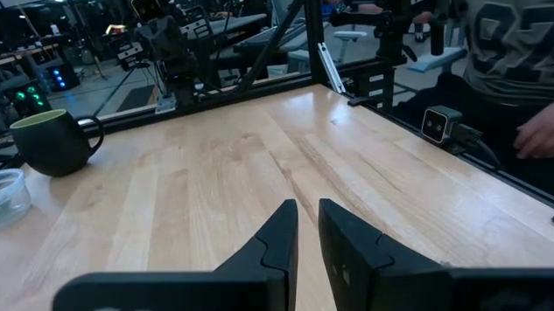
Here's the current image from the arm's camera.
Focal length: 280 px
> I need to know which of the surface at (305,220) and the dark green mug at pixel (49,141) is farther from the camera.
dark green mug at pixel (49,141)
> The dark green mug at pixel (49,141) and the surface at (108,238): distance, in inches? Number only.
9.8
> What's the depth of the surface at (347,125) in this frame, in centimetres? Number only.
53.2
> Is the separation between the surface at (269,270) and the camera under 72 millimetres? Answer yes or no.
yes
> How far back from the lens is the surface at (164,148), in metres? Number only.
0.563
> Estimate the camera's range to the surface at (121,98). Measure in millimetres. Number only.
3372
